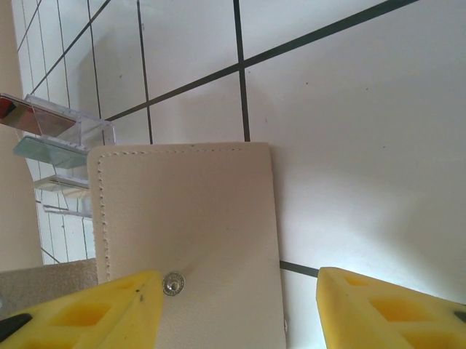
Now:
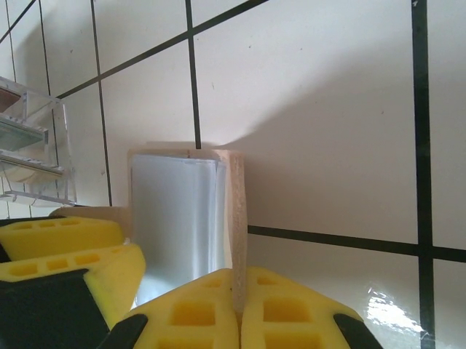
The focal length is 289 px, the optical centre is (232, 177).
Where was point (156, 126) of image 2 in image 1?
hidden
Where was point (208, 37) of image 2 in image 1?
[260, 70]
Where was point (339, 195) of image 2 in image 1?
[409, 246]
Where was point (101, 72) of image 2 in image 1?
[150, 98]
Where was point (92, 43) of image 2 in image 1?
[140, 70]
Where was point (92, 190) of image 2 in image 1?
hidden
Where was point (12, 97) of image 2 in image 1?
[65, 122]
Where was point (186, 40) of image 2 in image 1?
[237, 72]
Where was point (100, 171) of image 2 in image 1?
hidden
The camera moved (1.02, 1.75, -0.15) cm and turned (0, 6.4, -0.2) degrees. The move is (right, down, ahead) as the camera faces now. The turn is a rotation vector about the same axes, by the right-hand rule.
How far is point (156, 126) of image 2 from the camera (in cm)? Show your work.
In image 1: hidden, so can't triangulate
Depth by eye ≈ 17.2 cm
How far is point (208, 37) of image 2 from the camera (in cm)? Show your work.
In image 1: (260, 70)
Lens distortion: small
Corrected for the turn = (260, 70) rotated by (0, -6.4, 0.2) degrees = (228, 71)
Disparity in y = 71 − 37 = 34 px
Pixels from centre = 71 − 177 = -106 px
Depth = (focal length × move down − pixels from centre × move ahead) ÷ disparity = (289 × 1.75 − (-106) × (-0.15)) ÷ 34 = (505.75 − 15.9) ÷ 34 = 489.85 ÷ 34 = 14.4 cm
